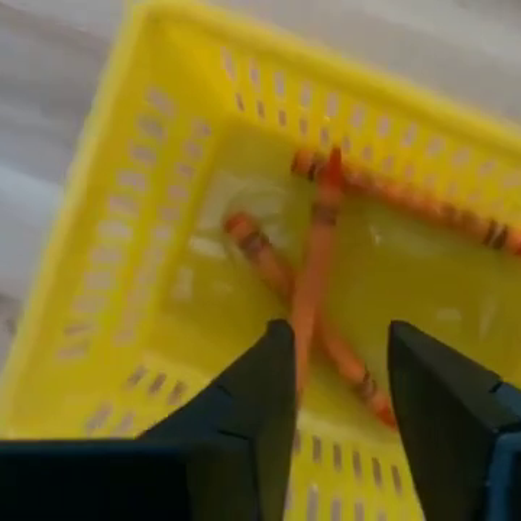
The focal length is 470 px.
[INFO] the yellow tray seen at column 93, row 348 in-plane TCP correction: 7.2 centimetres left, 1.6 centimetres down.
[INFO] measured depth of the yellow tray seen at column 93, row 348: 13.6 centimetres.
